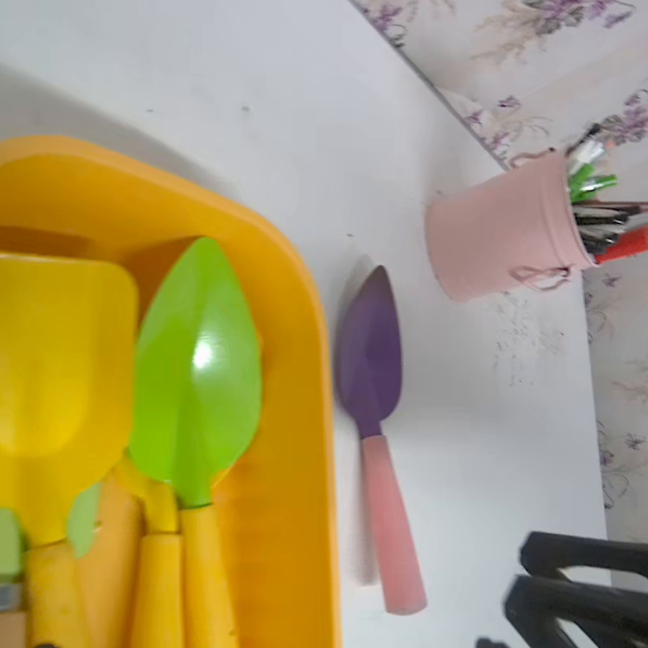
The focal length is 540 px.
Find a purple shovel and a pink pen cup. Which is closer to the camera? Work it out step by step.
Purple shovel: pixel (368, 351), depth ≈ 37.8 cm
Pink pen cup: pixel (501, 232), depth ≈ 42.9 cm
Depths: 37.8 < 42.9
Closer to the camera: purple shovel
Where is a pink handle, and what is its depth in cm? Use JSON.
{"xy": [384, 498], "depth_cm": 34.7}
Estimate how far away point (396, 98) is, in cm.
47.3
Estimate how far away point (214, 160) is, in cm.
30.9
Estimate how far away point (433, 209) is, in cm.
47.9
